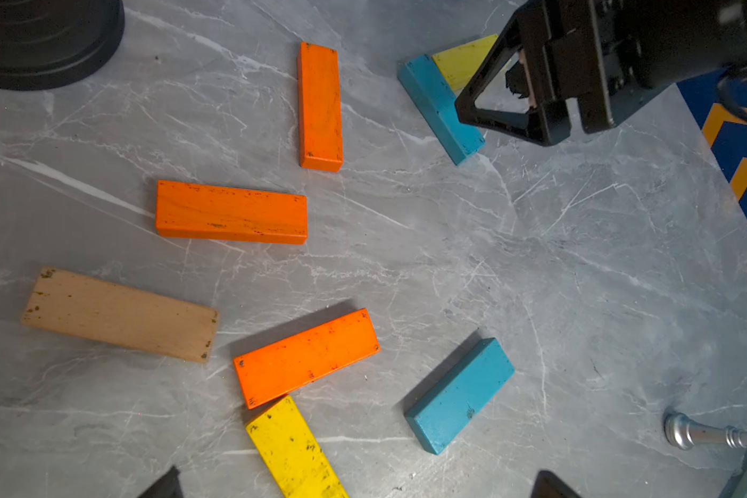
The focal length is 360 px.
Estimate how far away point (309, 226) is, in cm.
25.4
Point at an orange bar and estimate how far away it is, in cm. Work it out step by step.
Position in the image: (298, 360)
Endpoints: (240, 384), (374, 333)
Apparent size = sqrt((374 - 240)^2 + (384 - 333)^2) = 143 px
Real size: about 8.8 cm
Distance from the camera = focal length * real size / apparent size = 360 * 8.8 / 143 = 22.2 cm
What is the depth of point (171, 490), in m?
0.085
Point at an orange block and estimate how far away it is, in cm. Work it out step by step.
Position in the image: (206, 212)
Endpoints: (230, 240), (234, 188)
Apparent size = sqrt((234 - 230)^2 + (240 - 188)^2) = 52 px
Real size: about 3.1 cm
Distance from the camera = focal length * real size / apparent size = 360 * 3.1 / 52 = 21.5 cm
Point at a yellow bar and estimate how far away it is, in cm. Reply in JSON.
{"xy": [288, 447], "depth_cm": 20.6}
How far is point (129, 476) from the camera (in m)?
0.189
